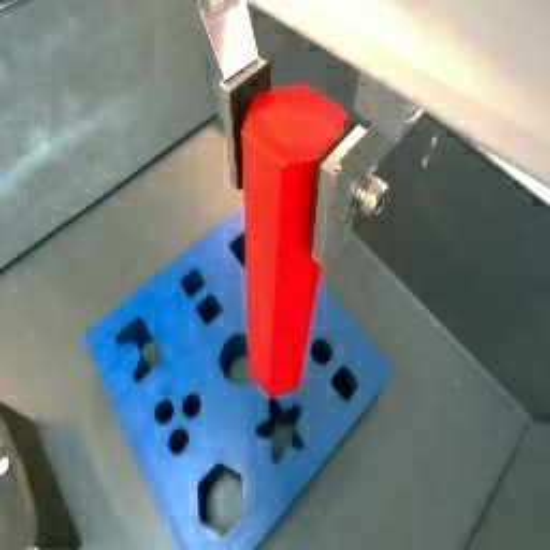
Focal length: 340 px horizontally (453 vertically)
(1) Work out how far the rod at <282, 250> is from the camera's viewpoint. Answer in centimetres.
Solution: 13.5 cm.
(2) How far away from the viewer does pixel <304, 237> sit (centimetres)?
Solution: 13.4 cm.
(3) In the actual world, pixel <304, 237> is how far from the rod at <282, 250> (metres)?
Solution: 0.009 m.
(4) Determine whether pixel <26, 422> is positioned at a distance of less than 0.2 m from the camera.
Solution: No.
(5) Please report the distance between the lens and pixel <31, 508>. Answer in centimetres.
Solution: 27.7 cm.
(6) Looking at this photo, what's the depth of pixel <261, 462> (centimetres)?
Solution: 30.3 cm.
